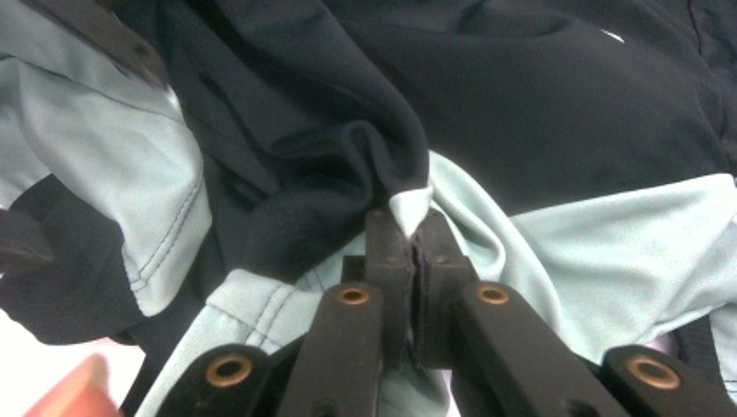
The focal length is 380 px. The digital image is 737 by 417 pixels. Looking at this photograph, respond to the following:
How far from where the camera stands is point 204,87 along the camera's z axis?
11.9 centimetres

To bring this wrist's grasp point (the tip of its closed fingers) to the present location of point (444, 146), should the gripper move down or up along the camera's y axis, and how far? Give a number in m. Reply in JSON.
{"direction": "up", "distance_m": 0.027}

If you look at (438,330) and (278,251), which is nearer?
(438,330)

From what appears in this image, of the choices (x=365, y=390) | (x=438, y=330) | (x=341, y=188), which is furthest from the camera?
(x=341, y=188)

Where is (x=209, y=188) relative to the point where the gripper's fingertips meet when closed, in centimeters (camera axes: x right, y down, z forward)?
(-6.1, -1.3, 1.1)

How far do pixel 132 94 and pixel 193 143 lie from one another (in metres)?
0.02

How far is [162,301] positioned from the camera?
0.12m

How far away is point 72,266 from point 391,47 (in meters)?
0.12

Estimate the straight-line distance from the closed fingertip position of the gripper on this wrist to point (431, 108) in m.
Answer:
0.04

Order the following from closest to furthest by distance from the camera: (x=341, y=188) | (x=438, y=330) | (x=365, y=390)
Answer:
(x=365, y=390)
(x=438, y=330)
(x=341, y=188)

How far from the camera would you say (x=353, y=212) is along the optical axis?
0.327 ft

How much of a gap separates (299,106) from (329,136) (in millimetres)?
19

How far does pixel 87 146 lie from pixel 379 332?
0.10 m

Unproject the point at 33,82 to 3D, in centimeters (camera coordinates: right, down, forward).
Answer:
(-9.6, -3.6, 10.8)

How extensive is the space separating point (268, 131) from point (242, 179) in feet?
0.06

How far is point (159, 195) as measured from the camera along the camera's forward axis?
0.11 metres

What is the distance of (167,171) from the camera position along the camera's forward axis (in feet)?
0.36

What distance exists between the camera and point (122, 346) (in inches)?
5.49

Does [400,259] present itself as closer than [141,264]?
Yes

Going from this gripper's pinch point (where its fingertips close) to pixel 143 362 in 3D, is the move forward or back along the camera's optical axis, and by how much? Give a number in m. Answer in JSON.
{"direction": "forward", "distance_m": 0.025}

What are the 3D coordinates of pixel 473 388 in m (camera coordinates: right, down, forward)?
(0.019, 0.033, 0.068)

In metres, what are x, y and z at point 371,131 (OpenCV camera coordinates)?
(0.001, -0.020, 0.100)

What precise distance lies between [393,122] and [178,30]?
0.247 feet

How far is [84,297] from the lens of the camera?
0.11 metres

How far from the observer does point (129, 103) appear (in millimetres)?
110

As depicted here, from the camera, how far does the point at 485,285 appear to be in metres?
0.07
